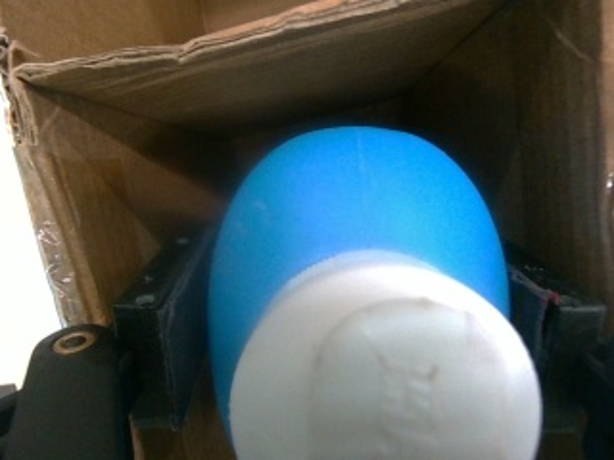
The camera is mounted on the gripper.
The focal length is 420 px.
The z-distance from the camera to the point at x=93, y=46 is 3.8 in.
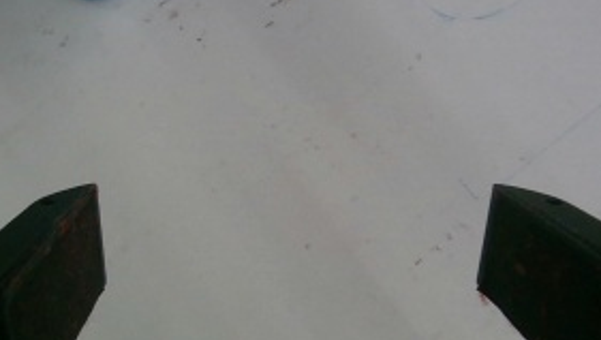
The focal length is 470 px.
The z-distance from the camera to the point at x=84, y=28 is 11.4 in.
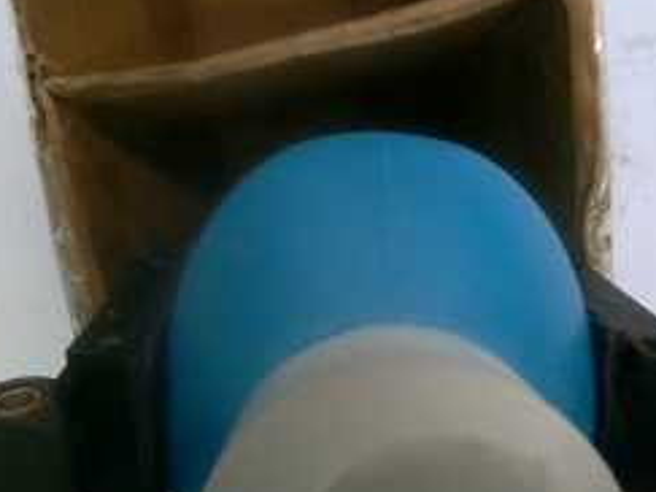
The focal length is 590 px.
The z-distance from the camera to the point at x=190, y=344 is 3.1 in.
